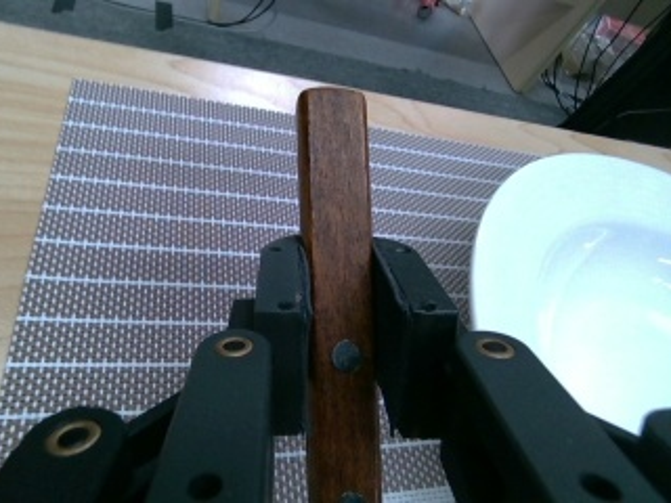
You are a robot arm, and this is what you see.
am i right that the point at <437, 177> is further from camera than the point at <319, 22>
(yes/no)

No.

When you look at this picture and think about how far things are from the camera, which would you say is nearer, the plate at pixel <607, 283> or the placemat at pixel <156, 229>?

The placemat.

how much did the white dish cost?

i can't tell its price from a photo.

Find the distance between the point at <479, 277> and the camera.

13.4 cm.

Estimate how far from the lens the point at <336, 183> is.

9.5 cm.

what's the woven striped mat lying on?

a light wooden table

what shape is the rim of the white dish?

it's round, though part of it is cut off by the edge of the photo.

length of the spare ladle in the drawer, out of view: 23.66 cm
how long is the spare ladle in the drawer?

the spare ladle is 23.66 cm long.

